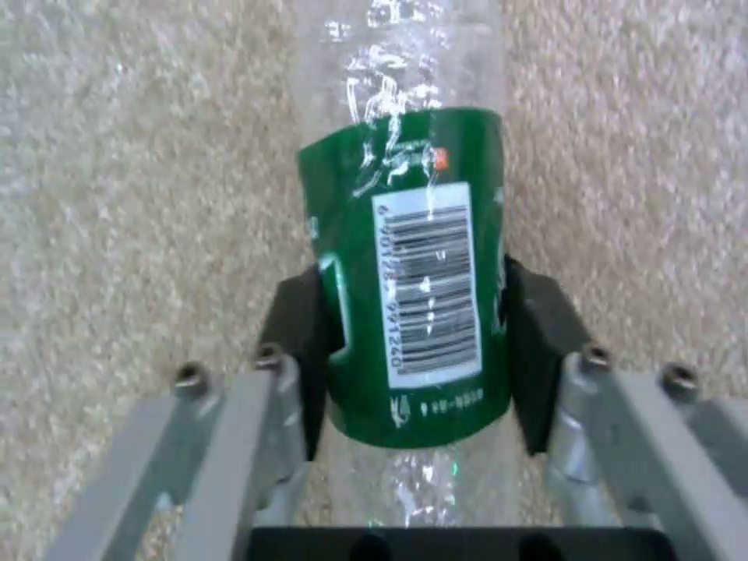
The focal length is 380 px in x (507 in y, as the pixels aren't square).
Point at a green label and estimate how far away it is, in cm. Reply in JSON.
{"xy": [403, 189], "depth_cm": 9.0}
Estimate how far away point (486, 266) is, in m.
0.10
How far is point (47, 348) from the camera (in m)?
0.15
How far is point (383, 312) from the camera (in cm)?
9.3
